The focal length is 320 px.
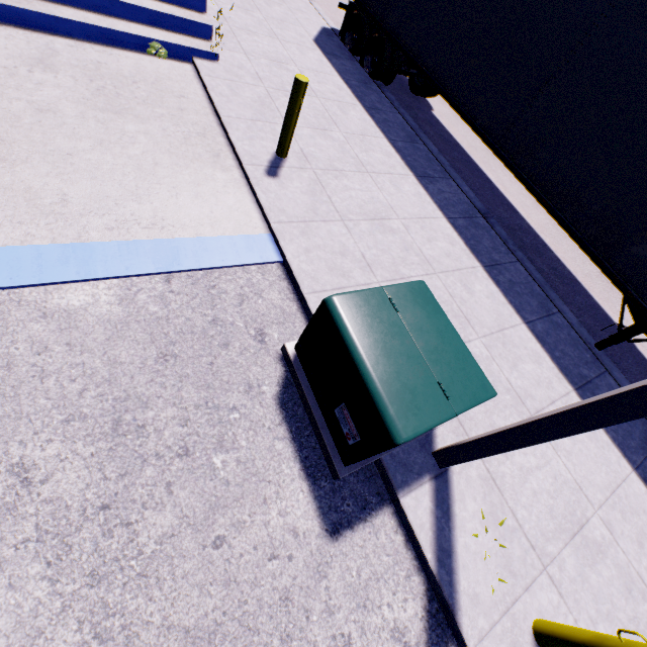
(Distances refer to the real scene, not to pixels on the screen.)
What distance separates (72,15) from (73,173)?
355 centimetres

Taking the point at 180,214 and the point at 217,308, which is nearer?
the point at 217,308

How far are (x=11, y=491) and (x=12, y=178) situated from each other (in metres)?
3.33

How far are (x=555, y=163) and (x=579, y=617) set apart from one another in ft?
21.4

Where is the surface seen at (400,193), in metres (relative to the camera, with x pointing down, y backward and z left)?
(-2.54, -6.32, -1.51)

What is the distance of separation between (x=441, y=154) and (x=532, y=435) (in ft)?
24.7

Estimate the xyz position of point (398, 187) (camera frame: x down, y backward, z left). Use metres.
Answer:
(-2.70, -6.42, -1.50)

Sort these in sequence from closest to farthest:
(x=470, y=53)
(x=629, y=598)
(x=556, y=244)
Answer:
(x=629, y=598) < (x=470, y=53) < (x=556, y=244)

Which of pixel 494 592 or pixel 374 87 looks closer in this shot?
pixel 494 592

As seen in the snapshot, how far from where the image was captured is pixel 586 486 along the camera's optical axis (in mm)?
4148

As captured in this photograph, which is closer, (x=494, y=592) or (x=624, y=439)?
(x=494, y=592)

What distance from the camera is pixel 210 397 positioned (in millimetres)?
3199

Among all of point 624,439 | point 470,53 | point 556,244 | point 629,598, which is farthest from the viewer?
point 556,244

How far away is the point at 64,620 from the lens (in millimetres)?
2135

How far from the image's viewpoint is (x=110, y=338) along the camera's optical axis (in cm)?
315

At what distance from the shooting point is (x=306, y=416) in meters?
3.46

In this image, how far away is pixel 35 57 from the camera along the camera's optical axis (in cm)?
477

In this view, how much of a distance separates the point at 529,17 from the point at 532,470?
7493 mm

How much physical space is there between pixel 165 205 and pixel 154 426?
2817mm

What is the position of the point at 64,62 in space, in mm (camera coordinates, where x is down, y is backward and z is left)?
(-3985, -4934, 3955)

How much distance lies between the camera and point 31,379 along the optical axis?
2.75m

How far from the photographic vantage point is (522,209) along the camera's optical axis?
28.7ft

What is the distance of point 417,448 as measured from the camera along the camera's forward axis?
356 cm
